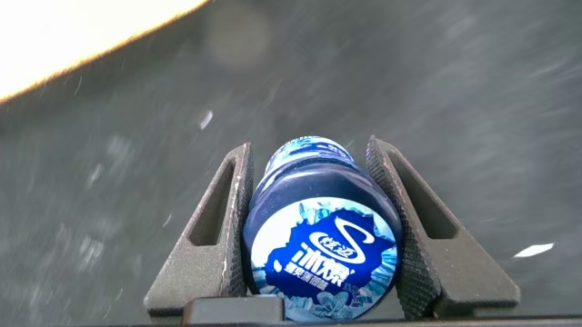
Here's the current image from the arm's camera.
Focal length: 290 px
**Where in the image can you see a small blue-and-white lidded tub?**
324,245

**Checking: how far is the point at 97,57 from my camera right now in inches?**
about 7.4 inches

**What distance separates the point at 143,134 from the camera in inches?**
about 7.6 inches

